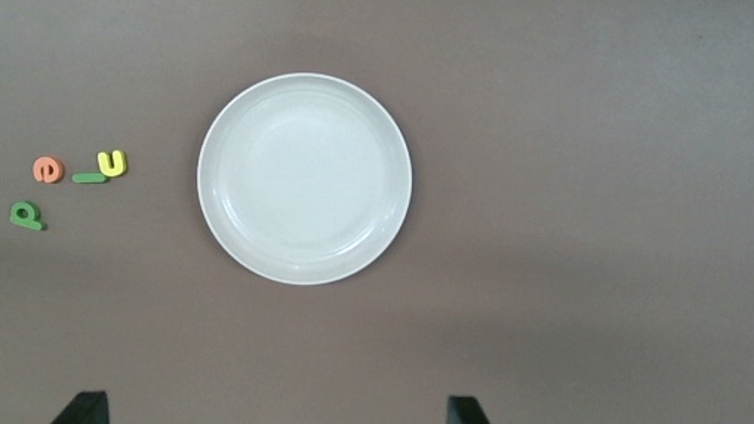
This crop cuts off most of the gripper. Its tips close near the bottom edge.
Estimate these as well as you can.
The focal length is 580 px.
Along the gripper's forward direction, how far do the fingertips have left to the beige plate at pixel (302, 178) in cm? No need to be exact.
Looks like 40 centimetres.

